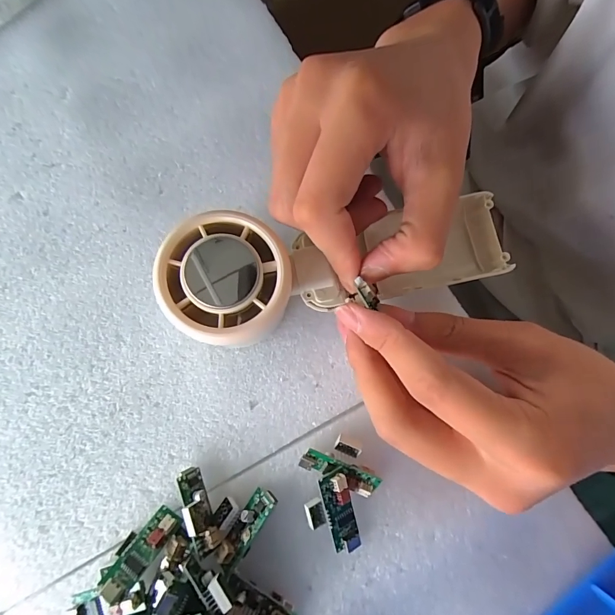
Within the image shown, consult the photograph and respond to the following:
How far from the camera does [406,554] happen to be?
0.182m

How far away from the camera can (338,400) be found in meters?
0.194

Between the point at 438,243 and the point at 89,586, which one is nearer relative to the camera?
the point at 438,243

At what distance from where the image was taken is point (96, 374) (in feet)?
0.655

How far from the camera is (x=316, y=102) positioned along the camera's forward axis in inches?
5.47

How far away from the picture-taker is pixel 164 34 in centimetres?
23.7

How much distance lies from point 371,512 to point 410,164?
16.4 cm

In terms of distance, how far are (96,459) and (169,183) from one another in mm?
154

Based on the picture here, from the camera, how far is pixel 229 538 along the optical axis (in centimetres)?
17.9

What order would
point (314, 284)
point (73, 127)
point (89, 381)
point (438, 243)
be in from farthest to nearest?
point (73, 127) > point (89, 381) > point (314, 284) > point (438, 243)

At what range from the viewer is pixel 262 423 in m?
0.193

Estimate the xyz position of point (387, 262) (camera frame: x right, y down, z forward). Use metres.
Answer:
(0.033, -0.019, 0.157)

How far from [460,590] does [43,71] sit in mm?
377

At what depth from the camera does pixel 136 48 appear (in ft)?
0.775

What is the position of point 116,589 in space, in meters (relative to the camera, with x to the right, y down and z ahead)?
(-0.081, 0.119, 0.159)

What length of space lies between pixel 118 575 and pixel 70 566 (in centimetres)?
3.9

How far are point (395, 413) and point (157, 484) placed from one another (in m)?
0.126

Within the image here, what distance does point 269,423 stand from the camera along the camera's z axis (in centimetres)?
19.3

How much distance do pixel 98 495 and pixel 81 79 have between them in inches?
9.55

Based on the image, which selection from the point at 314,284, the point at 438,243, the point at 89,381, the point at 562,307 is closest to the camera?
the point at 438,243

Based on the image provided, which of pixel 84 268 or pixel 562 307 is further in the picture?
pixel 562 307

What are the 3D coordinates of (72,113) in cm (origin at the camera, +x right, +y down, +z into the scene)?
(-14.2, -11.8, 22.8)

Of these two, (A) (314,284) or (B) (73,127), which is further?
(B) (73,127)
